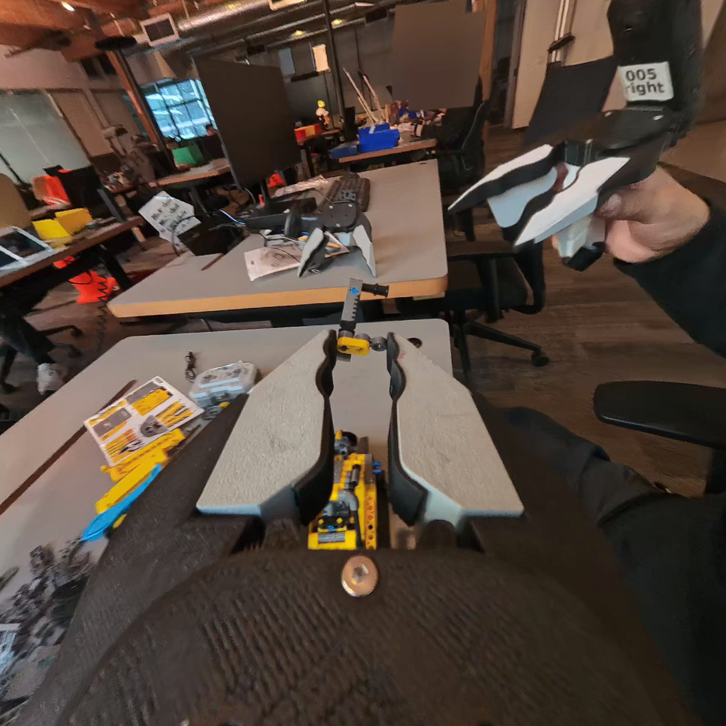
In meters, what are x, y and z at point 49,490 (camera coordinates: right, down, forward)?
(-0.423, 0.173, 0.412)

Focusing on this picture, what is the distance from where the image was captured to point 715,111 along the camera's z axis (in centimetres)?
361.5

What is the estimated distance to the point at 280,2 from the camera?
4.819 m

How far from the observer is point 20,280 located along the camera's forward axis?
145.0 cm

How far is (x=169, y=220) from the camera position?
9.305ft

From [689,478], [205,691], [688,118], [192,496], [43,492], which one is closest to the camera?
[205,691]

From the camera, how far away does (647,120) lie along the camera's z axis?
0.770 feet

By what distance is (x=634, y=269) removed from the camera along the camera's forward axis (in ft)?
0.985

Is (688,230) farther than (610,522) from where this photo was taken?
No

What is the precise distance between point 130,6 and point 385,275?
8002 millimetres

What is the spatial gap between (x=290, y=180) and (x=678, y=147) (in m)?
4.196

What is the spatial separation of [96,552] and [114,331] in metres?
2.552

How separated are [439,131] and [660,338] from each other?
1.916 m

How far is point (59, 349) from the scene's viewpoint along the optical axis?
7.224 feet

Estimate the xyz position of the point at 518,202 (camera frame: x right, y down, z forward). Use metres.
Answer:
(0.155, -0.161, 0.304)

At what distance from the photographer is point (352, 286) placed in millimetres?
170

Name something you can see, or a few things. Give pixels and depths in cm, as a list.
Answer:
- grey toothed bar (351,304): 16.2 cm
- grey table (157,361): 62.4 cm
- small brick assembly (352,345): 13.7 cm
- yellow brick vehicle (345,499): 23.7 cm
- chair armrest (660,408): 37.9 cm

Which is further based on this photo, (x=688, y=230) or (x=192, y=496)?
(x=688, y=230)
